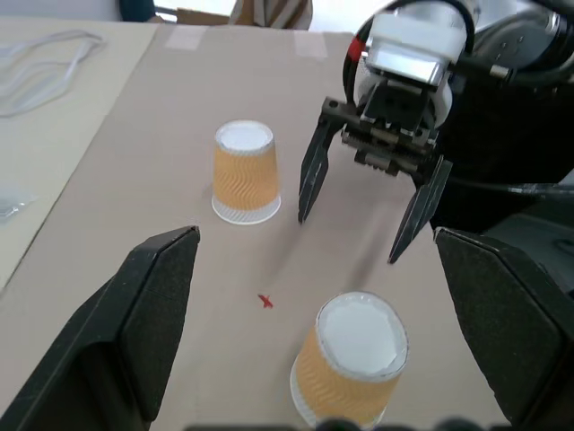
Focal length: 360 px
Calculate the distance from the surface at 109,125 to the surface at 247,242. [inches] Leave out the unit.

10

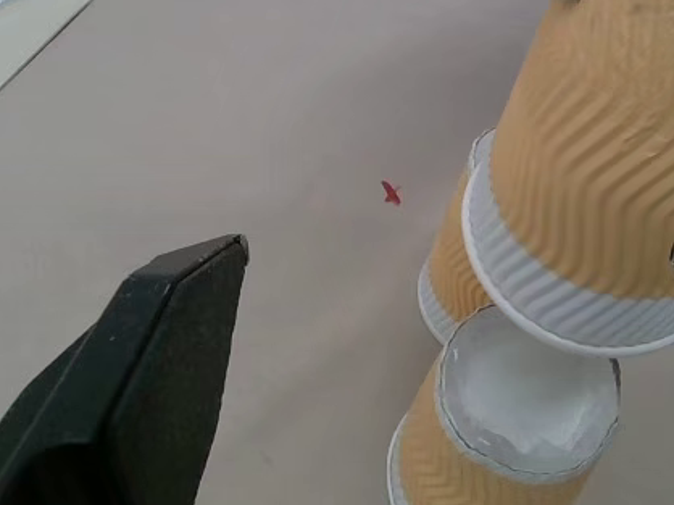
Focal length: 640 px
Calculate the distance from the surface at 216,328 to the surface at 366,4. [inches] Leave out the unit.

14

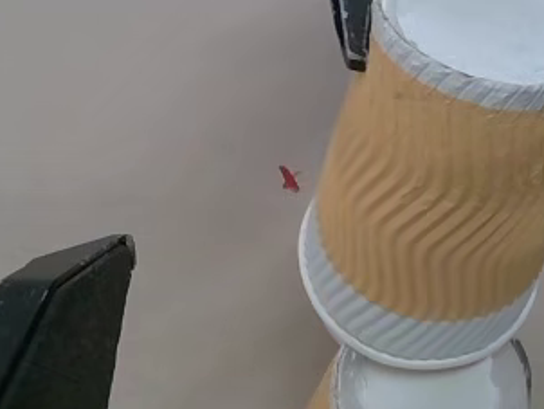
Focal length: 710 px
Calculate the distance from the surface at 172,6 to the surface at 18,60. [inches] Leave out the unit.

3

